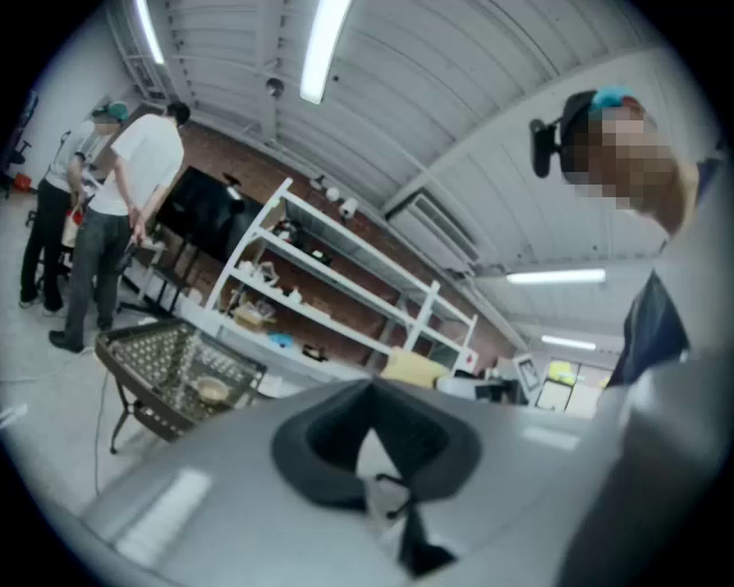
Not the pixel distance, the real one: how far is the spot at (395, 185) from the spot at (311, 203)? (in m)
=> 1.10
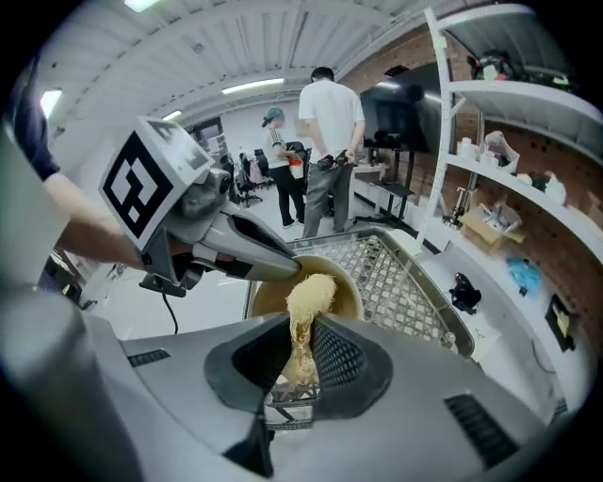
Not the pixel distance, the real one: how far is the spot at (416, 241) from the spot at (263, 200)? (in m)
=> 2.93
